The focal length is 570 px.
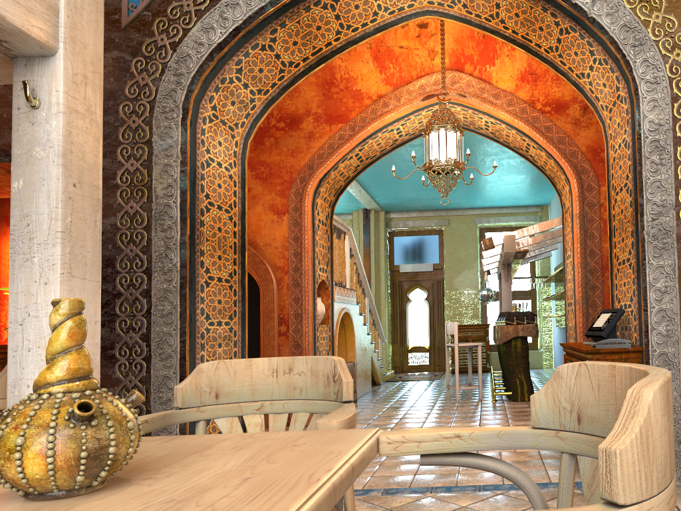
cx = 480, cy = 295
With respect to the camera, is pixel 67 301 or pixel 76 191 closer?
pixel 67 301

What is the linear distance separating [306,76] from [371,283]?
9474mm

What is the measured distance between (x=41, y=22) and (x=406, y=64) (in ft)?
18.7

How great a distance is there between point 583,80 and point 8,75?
4.32 metres

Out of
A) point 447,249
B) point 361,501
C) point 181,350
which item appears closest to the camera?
point 361,501

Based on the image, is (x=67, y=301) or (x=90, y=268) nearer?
(x=67, y=301)

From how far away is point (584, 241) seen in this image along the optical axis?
25.0 ft

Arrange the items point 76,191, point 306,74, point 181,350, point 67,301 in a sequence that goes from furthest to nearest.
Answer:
point 306,74 → point 181,350 → point 76,191 → point 67,301

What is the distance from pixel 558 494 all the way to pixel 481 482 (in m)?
3.35

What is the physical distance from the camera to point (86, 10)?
99.4 inches

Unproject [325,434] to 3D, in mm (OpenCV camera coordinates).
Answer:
(-377, 351, 1433)

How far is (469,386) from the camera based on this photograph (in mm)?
9983

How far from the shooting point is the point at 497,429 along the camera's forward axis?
4.60 feet

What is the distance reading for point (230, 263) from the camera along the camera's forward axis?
5.25 m

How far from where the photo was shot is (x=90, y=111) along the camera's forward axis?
2.54m

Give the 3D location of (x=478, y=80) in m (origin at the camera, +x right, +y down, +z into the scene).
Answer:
(-0.03, -2.90, 7.63)

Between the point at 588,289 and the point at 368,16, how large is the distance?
4.26 metres

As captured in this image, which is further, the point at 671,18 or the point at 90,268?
the point at 671,18

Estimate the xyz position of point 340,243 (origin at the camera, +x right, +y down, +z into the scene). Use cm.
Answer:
(-236, -91, 976)

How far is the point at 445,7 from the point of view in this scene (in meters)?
5.48

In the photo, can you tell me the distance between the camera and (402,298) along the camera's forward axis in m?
15.7

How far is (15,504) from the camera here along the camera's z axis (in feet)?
3.03

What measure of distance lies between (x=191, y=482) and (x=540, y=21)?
494cm
